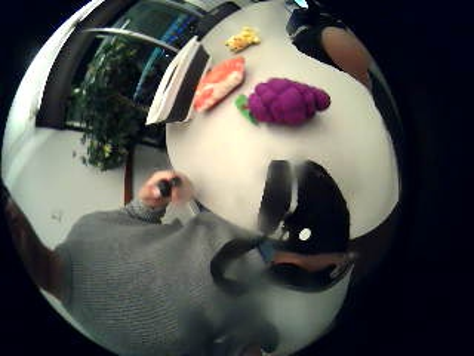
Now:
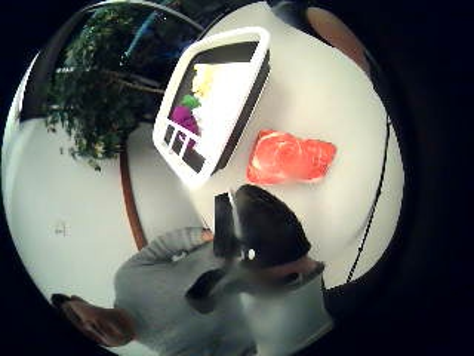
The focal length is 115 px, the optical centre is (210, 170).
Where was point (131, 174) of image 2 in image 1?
[133, 180]
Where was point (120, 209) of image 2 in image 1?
[117, 210]
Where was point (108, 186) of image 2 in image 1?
[110, 189]
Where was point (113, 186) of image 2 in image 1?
[114, 190]
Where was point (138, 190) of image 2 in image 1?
[137, 197]
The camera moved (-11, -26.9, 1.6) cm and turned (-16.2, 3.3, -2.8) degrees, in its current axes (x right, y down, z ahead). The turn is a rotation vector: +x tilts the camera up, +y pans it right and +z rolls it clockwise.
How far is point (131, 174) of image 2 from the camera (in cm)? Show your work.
Match in image 1: (133, 180)
Lens distortion: too large to triangulate
Estimated depth: about 113.9 cm
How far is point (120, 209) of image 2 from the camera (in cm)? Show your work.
Match in image 1: (117, 210)
Lens distortion: too large to triangulate
Estimated depth: about 83.4 cm
